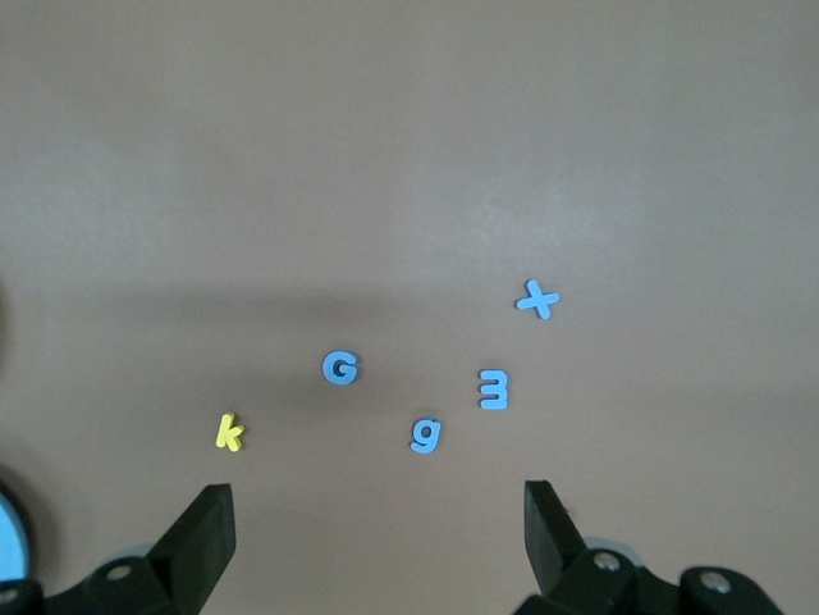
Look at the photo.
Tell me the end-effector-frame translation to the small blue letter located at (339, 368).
left by 5.4 centimeters / down by 2.9 centimeters / forward by 29.5 centimeters
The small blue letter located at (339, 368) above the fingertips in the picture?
yep
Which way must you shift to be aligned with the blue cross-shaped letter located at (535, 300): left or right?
right
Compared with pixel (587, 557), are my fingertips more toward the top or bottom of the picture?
top
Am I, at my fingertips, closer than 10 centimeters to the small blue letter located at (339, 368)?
nope
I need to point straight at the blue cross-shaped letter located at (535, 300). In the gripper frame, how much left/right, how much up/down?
right by 12.5 centimeters / up by 3.5 centimeters
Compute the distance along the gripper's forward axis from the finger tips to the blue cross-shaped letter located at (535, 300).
28.8 centimeters
